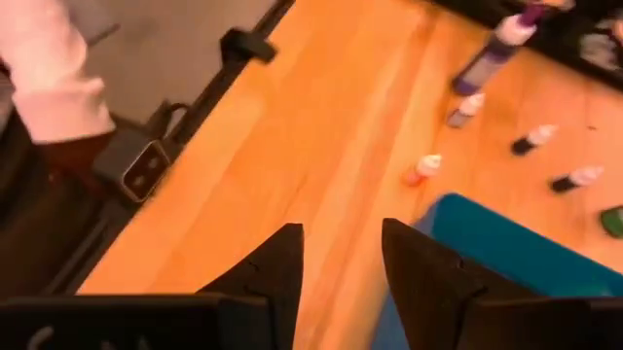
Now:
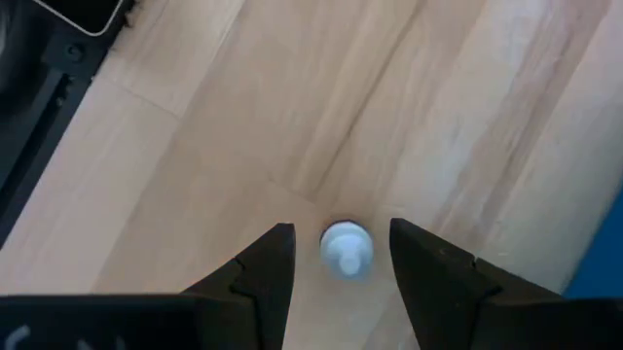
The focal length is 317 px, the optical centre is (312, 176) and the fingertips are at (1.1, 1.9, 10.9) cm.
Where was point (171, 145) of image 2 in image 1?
[172, 257]
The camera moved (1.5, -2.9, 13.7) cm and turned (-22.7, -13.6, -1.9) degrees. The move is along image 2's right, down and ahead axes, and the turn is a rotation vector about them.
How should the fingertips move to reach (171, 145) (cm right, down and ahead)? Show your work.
Match in image 1: (172, 257)
Lens distortion: small
Corrected for the turn = (172, 257) rotated by (22.7, 13.6, 1.9) degrees = (257, 125)
Disparity in x = 257 − 171 = 86 px
Pixels from centre = 257 − 312 = -55 px
Depth = (focal length × move right − pixels from centre × move ahead) / disparity = (317 × 1.5 − (-55) × 13.7) / 86 = (475.5 − (-753.5)) / 86 = 1229 / 86 = 14.3 cm
Right of the camera = (x − centre x) × depth / focal length = (171 − 312) × 14.3 / 317 = -6.4 cm
Down from the camera = (y − centre y) × depth / focal length = (145 − 176) × 14.3 / 317 = -1.4 cm
Offset = (right, down, depth) − fingertips = (-6.4, -1.4, 14.3) − (1.1, 1.9, 10.9) = (-7.5, -3.3, 3.4) cm
If I closed now, would that point be between the fingertips? no
